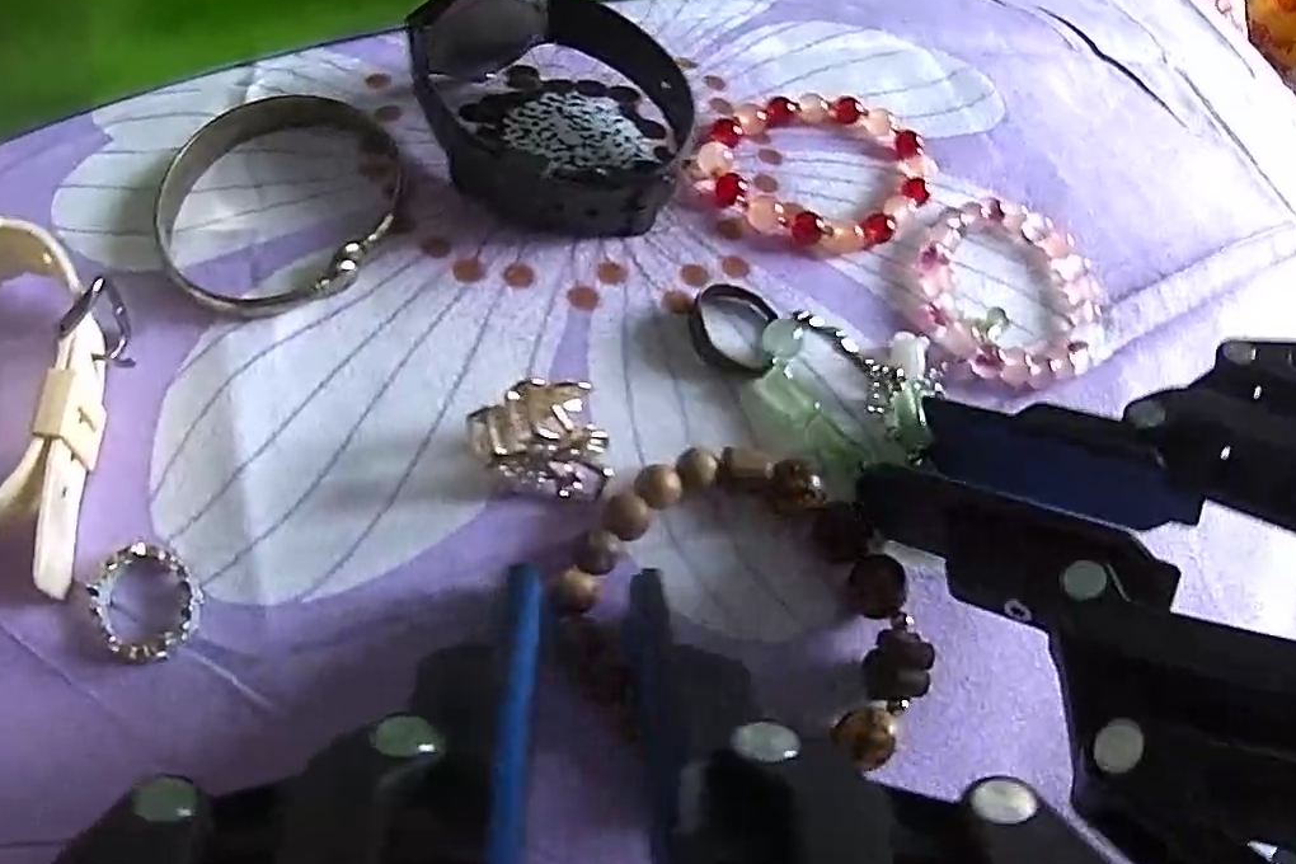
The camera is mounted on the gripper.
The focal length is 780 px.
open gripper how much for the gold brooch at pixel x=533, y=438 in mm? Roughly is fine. 23 millimetres
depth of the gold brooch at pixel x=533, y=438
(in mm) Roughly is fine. 130 millimetres
